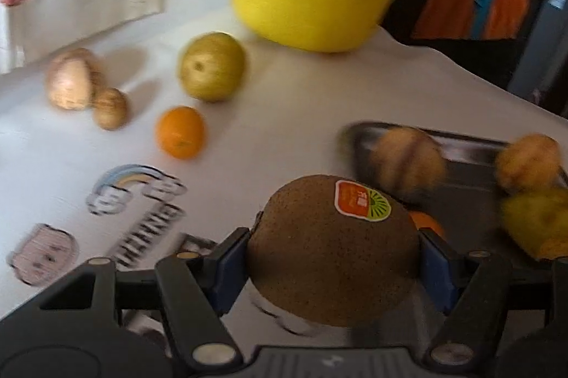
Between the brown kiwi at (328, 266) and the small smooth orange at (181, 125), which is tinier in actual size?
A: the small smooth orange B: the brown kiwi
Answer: A
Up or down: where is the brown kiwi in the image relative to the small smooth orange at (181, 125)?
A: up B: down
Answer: B
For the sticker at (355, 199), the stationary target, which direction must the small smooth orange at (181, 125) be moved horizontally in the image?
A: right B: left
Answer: A
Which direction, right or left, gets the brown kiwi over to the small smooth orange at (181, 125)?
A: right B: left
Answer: B
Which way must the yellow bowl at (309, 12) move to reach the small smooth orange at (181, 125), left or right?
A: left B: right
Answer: A
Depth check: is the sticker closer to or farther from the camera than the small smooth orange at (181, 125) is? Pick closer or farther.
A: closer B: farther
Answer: A
